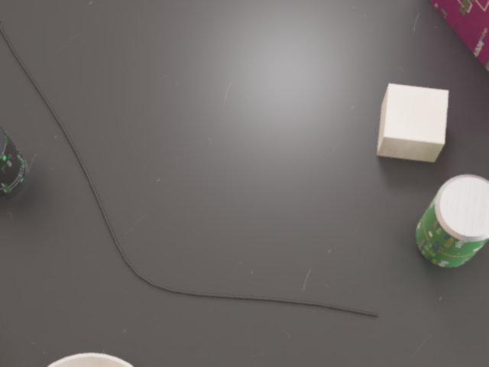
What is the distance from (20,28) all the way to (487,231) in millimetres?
571

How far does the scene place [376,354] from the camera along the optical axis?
994mm

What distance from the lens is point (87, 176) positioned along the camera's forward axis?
1.050m

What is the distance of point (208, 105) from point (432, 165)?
0.256 m

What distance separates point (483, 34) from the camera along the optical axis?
104.5cm

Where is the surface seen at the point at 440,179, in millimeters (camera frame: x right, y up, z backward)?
(213, 5, -1049)

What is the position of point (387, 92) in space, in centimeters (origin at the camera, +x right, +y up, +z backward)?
(15.1, 9.6, -101.8)

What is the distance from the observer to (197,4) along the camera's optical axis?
1.114 metres

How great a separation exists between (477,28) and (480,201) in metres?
0.231

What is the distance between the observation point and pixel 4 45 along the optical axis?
1.102m

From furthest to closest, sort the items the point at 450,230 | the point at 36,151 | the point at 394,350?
the point at 36,151
the point at 394,350
the point at 450,230

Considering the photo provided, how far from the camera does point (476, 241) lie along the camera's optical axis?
2.975ft

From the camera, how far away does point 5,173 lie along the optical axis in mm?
988

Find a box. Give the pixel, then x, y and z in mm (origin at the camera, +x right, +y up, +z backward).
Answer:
(412, 122), at (175, 63, -1003)

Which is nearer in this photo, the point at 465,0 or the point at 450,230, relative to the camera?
the point at 450,230

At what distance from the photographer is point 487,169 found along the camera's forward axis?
1051mm

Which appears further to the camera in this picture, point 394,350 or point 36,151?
point 36,151
